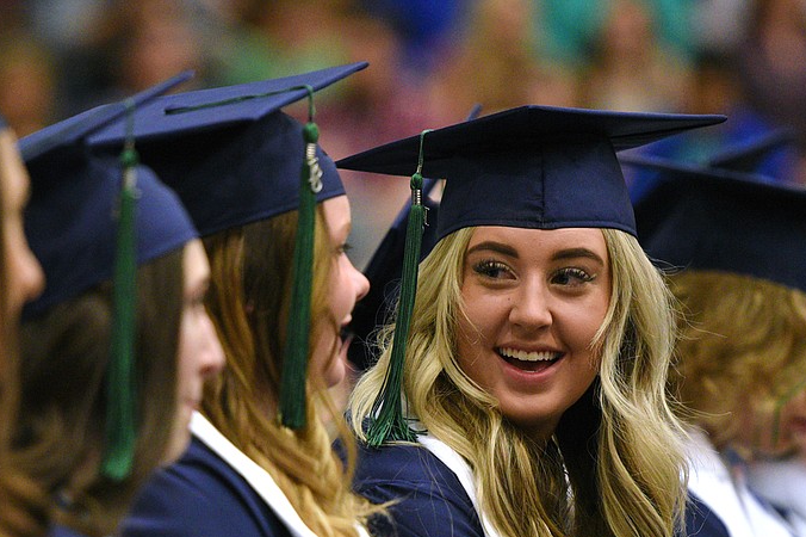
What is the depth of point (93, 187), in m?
4.574
